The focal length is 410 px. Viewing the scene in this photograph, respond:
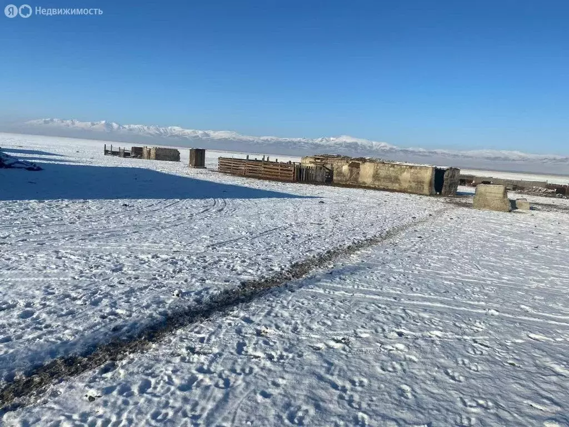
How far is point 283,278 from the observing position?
283 inches

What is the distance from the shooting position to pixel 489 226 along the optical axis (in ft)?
48.6

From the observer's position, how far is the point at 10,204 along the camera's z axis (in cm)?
1235

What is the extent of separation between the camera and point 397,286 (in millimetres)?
7090

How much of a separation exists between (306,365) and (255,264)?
373cm

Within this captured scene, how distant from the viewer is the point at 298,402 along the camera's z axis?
146 inches

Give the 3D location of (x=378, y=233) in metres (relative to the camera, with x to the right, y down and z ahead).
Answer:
(2.75, 0.60, 11.95)

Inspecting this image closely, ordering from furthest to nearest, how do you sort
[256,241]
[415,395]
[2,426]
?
[256,241] > [415,395] > [2,426]

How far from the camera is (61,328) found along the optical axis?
15.8 feet

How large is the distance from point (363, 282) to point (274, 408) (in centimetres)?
390

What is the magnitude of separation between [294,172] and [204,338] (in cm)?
2662

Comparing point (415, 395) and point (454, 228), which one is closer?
point (415, 395)

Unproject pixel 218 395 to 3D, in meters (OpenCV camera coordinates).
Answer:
(-0.61, 1.68, 3.76)

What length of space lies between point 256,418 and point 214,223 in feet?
28.4

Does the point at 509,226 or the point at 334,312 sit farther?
the point at 509,226

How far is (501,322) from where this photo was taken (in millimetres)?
5730

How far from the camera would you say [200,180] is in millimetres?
25531

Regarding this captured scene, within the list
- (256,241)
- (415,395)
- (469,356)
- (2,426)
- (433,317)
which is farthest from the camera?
(256,241)

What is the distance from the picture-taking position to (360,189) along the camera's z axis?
89.9 ft

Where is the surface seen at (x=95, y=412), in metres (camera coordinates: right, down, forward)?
(-1.59, 1.68, 3.42)

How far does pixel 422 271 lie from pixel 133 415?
6209 millimetres

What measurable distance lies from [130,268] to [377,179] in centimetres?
2420

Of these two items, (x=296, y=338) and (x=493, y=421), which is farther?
(x=296, y=338)
